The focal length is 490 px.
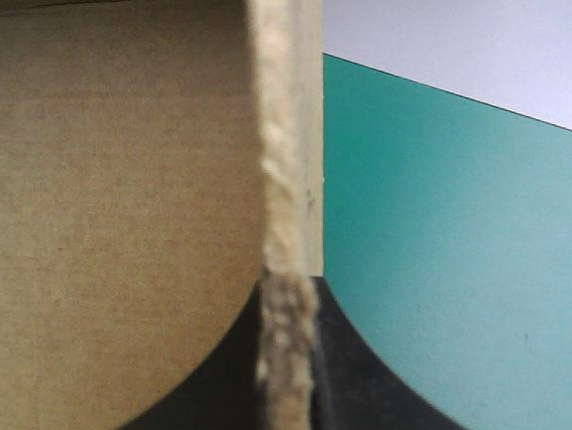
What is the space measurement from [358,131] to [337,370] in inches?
19.47

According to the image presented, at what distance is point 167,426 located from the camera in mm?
64

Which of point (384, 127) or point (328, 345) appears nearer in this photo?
point (328, 345)

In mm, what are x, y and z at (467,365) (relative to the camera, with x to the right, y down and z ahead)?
(146, 121, 408)

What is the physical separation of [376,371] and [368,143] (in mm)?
480

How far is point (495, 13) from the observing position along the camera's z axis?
0.589 m

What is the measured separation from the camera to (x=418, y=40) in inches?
23.52

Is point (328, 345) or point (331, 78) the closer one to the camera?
point (328, 345)

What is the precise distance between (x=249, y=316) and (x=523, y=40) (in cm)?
58.2

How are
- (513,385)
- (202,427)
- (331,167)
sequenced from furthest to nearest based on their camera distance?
(331,167), (513,385), (202,427)

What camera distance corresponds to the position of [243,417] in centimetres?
6.7

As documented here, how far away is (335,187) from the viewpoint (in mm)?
524

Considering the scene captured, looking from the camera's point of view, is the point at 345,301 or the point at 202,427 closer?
the point at 202,427

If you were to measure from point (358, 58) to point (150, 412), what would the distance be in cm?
59.6

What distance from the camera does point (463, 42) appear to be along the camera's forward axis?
1.897 feet

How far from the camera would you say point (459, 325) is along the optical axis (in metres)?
0.424

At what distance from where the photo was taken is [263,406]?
2.78 inches

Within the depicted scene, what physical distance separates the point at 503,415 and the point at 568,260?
0.470 feet

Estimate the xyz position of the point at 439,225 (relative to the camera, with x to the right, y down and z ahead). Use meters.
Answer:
(0.147, 0.010, 0.473)

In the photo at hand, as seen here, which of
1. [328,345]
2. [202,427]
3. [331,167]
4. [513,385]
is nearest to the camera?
[202,427]

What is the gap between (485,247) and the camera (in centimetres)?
45.2

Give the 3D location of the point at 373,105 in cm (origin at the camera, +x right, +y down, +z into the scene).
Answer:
(10.2, -12.8, 56.8)

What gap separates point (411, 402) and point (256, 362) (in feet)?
0.083
